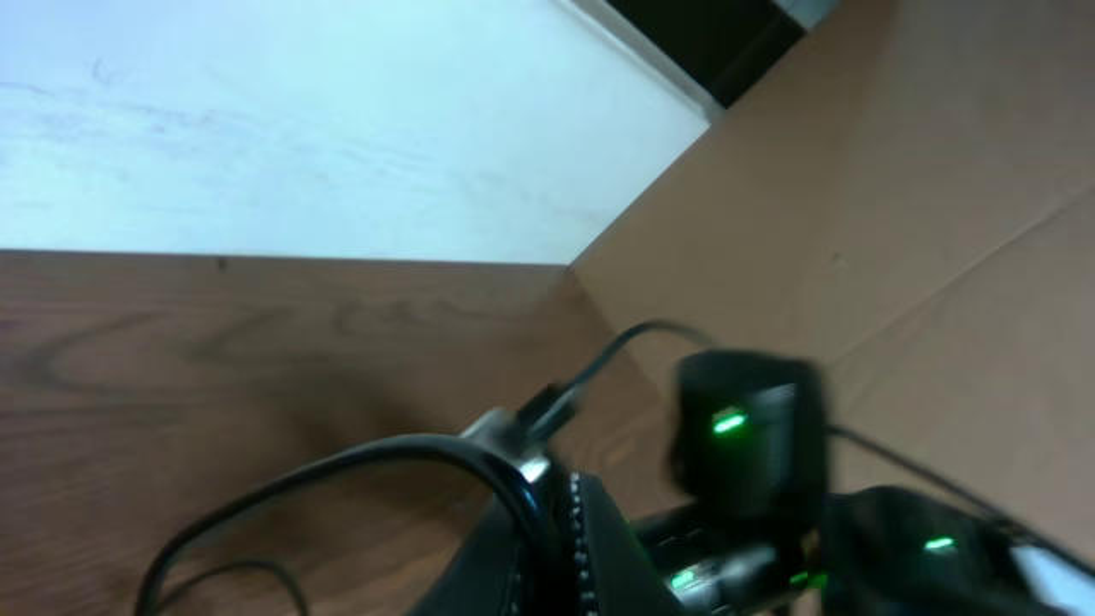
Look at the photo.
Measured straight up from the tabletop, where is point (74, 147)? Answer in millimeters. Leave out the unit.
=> 99
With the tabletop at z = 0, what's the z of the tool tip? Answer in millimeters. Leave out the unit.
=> 341
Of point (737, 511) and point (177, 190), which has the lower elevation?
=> point (177, 190)
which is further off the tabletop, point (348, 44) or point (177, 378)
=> point (348, 44)
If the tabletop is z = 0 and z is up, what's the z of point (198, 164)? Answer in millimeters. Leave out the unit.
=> 102
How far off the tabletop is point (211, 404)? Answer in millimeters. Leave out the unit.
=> 0
